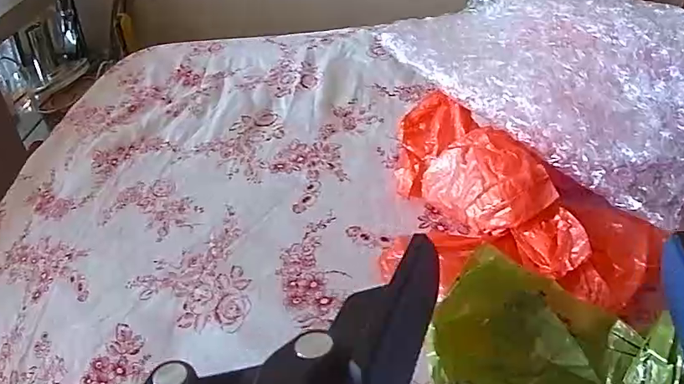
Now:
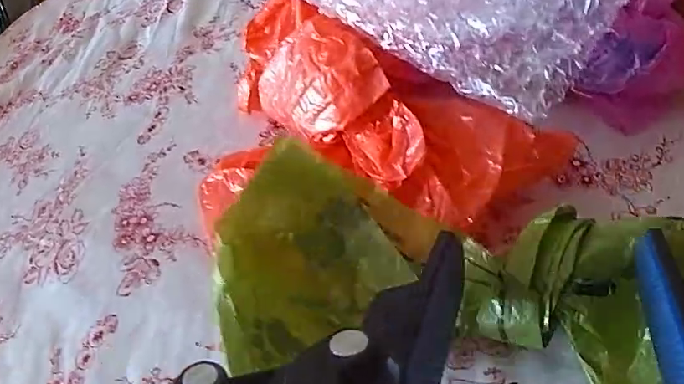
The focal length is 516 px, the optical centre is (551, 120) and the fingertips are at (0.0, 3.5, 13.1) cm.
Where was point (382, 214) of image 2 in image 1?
[556, 302]
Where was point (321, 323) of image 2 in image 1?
[501, 382]
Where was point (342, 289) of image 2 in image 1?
[518, 357]
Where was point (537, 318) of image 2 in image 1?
[670, 380]
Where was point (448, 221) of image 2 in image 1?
[605, 304]
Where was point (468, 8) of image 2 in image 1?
[621, 138]
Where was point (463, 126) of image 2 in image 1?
[614, 231]
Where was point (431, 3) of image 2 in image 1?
[590, 131]
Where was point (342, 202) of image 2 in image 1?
[526, 294]
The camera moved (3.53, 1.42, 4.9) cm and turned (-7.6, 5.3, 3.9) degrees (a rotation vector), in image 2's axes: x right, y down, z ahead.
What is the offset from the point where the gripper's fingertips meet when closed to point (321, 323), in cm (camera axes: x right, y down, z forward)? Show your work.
Same point in image 1: (501, 382)
Lens distortion: too large to triangulate
Depth ~ 11.6 cm
Right of the camera ~ -5.9 cm
Down from the camera ~ 5.2 cm
Offset = (right, down, depth) - fingertips = (-5.9, 5.2, 11.6) - (0.0, 3.5, 13.1) = (-5.9, 1.7, -1.5) cm
Is that point where the fingertips would close? no
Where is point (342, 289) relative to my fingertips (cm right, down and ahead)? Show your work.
Same point in image 1: (518, 357)
Lens distortion: too large to triangulate
Depth ~ 12.1 cm
Right of the camera ~ -5.4 cm
Down from the camera ~ 4.4 cm
Offset = (right, down, depth) - fingertips = (-5.4, 4.4, 12.1) - (0.0, 3.5, 13.1) = (-5.4, 0.9, -1.0) cm
Is that point where the fingertips would close? no
